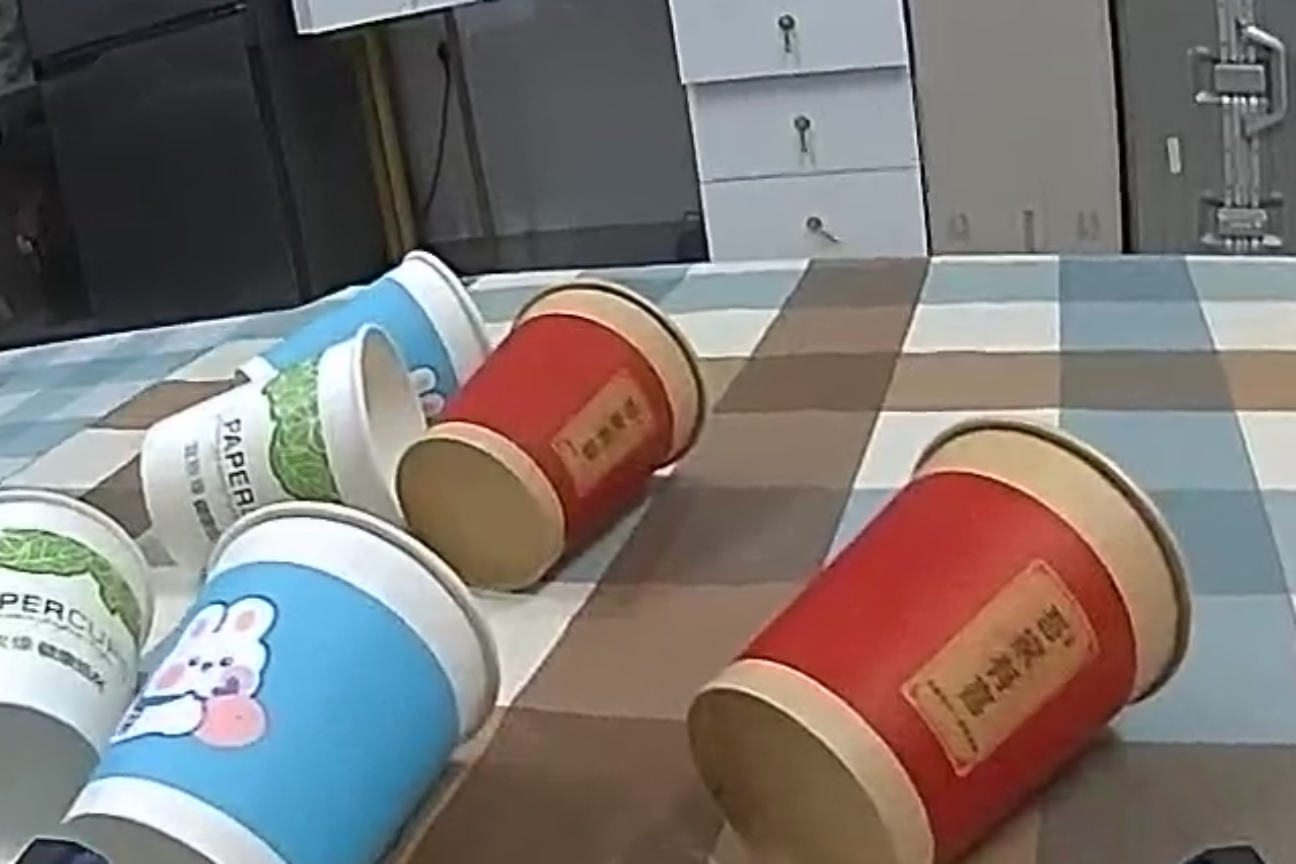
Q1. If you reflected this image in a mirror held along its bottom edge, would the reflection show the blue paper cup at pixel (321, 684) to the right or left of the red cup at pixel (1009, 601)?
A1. left

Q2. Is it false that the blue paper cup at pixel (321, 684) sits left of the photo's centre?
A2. no

